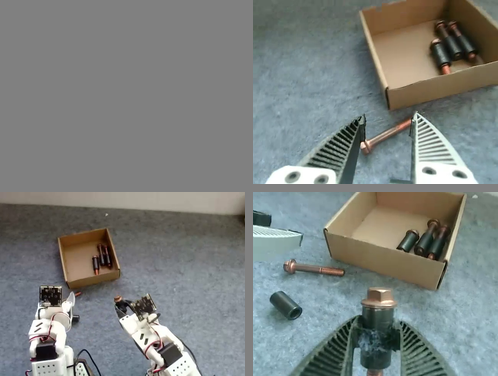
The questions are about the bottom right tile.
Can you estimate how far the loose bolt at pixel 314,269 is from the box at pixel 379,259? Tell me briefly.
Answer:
Estimated: 8.6 cm.
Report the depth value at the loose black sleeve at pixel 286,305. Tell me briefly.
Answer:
Maybe 22.6 cm.
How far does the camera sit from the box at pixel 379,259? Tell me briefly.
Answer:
The box at pixel 379,259 sits about 24.7 cm away.
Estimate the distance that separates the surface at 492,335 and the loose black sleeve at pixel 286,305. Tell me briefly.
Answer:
That's roughly 22.4 cm.
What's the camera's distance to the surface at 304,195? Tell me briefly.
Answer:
That's 39.4 cm.
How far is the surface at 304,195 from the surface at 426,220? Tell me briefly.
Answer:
Straight line: 23.4 cm.
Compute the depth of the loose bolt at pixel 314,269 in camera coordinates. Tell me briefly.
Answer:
The loose bolt at pixel 314,269 sits about 26.6 cm away.
